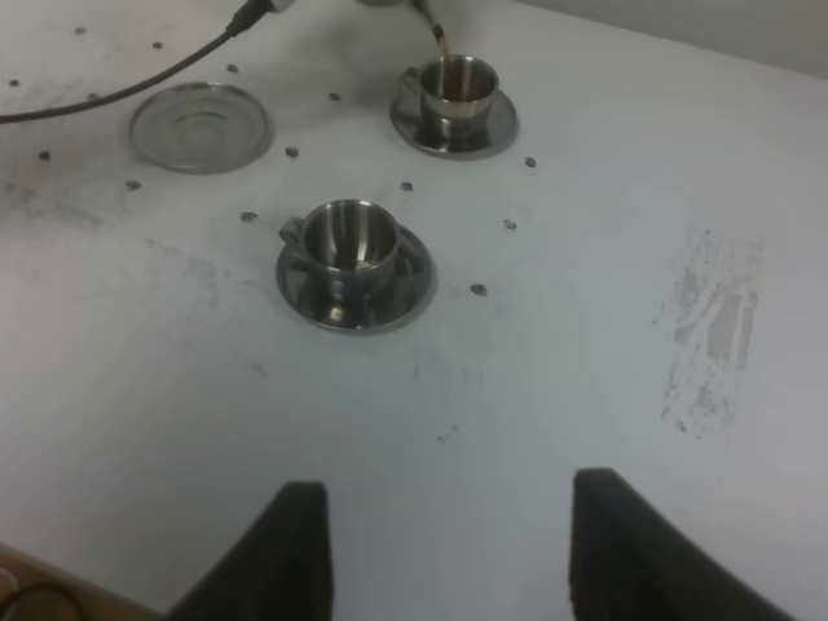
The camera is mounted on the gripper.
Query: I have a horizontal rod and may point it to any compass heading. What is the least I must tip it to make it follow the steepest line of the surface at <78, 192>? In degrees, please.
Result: around 0 degrees
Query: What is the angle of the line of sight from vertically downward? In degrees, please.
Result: around 41 degrees
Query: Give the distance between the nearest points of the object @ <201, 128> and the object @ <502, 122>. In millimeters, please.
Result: around 86 mm
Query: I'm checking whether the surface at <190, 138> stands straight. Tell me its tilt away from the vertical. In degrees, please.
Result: around 89 degrees
